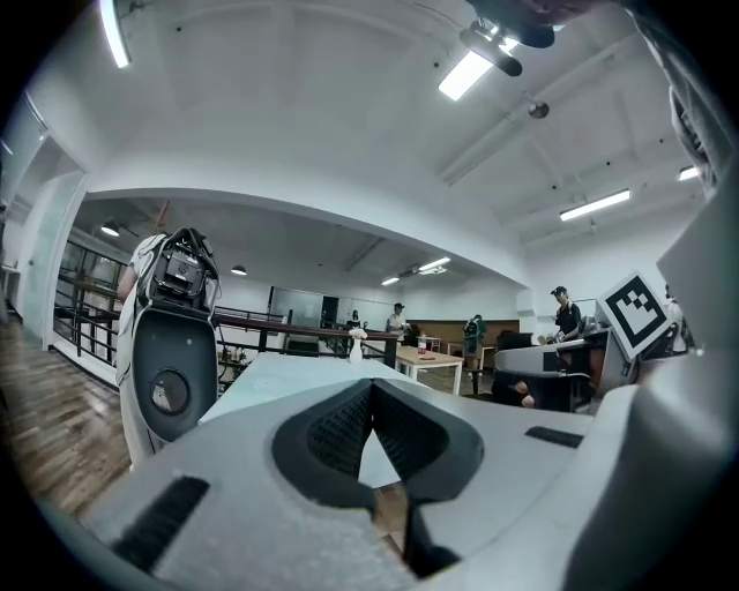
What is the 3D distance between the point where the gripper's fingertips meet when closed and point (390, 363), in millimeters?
1758

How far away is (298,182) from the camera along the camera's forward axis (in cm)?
155.4

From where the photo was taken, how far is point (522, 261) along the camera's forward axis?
127.10 inches

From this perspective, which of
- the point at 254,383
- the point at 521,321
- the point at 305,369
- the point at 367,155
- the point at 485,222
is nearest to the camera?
the point at 254,383

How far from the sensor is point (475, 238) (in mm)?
2530

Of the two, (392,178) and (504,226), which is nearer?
(392,178)

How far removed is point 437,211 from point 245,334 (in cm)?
675.8

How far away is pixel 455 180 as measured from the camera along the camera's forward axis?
7.676 feet

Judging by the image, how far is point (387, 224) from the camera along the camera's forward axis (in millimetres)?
1871

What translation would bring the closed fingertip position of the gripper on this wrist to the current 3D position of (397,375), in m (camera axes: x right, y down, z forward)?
(0.187, 0.489, 1.000)

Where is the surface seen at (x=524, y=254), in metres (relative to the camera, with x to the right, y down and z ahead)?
(3.799, -1.008, 3.362)

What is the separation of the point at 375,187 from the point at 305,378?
2.097 metres

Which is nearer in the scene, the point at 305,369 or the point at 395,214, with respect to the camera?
the point at 305,369

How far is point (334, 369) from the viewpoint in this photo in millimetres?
1095

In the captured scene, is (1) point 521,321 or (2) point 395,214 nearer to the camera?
(2) point 395,214

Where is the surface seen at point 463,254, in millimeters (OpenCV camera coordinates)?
(1371, -599, 2312)

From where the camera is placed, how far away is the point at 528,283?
3179 millimetres

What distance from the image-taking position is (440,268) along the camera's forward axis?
4.770 meters

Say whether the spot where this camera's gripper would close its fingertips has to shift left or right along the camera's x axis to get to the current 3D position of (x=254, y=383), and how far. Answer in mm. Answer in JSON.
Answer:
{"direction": "left", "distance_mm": 523}

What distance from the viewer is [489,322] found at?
166.80 inches

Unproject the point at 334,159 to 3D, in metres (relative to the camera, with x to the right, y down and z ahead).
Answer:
(-0.414, -1.630, 1.758)

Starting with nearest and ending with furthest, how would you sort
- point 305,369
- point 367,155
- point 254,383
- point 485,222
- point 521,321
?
point 254,383 → point 305,369 → point 367,155 → point 485,222 → point 521,321

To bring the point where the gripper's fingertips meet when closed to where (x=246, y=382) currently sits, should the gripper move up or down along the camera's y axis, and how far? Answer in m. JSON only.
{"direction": "down", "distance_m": 0.337}

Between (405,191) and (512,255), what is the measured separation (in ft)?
9.028

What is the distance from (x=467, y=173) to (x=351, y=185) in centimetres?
185.6

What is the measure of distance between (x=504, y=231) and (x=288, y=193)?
13.134ft

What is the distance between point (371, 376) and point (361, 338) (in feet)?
1.236
